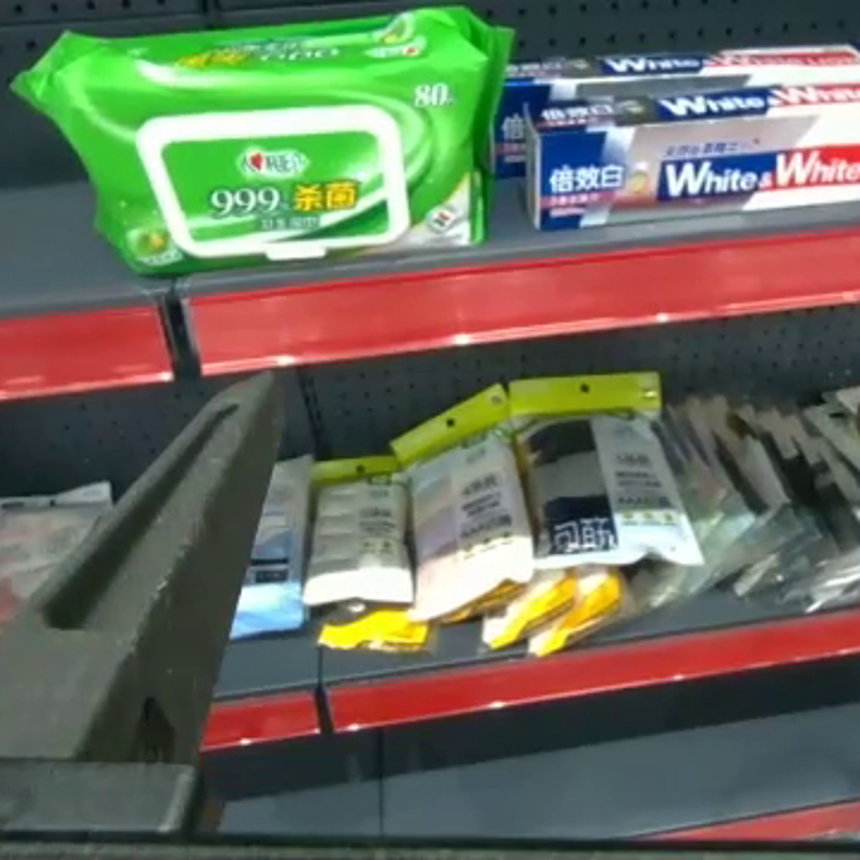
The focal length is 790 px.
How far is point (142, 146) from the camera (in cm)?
35.1
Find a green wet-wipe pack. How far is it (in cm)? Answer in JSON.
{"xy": [273, 132], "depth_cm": 35.0}
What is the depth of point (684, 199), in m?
0.43
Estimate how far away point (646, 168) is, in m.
0.41
